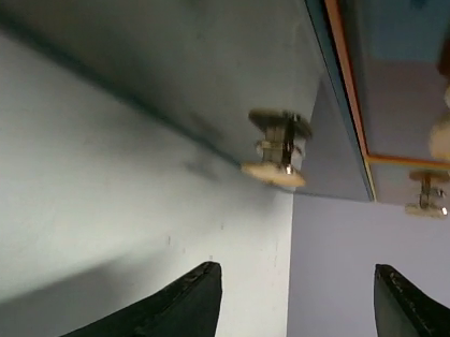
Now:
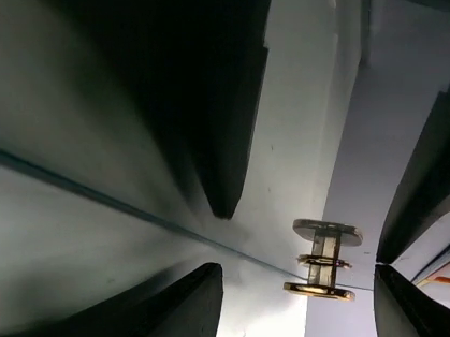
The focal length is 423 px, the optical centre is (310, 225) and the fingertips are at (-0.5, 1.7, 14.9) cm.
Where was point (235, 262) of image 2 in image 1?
[208, 157]
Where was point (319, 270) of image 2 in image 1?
[272, 151]
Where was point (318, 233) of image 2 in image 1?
[270, 122]
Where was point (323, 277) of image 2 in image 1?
[275, 155]
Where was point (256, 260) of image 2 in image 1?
[229, 159]
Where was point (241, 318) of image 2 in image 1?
[217, 211]
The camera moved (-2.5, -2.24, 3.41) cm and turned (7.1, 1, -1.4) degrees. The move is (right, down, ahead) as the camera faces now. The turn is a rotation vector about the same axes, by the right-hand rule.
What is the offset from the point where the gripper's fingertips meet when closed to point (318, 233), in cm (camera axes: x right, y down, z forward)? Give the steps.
In image 1: (270, 122)
Lens distortion: small
Corrected for the turn = (270, 122) rotated by (-7.1, -1, 1.4) degrees = (265, 175)
Shift in y = 175 − 233 = -58 px
Pixels from centre = 175 − 225 = -50 px
Depth = (focal length × move down − pixels from centre × move ahead) ÷ shift = (423 × (-2.24) − (-50) × 3.41) ÷ (-58) = (-947.52 − (-170.5)) ÷ (-58) = -777.02 ÷ (-58) = 13.4 cm
Right of the camera = (x − centre x) × depth ÷ focal length = (318 − 310) × 13.4 ÷ 423 = 0.3 cm
Down from the camera = (y − centre y) × depth ÷ focal length = (233 − 225) × 13.4 ÷ 423 = 0.3 cm
Offset = (right, down, depth) − fingertips = (0.3, 0.3, 13.4) − (-0.5, 1.7, 14.9) = (0.8, -1.4, -1.5) cm
Between the fingers? no
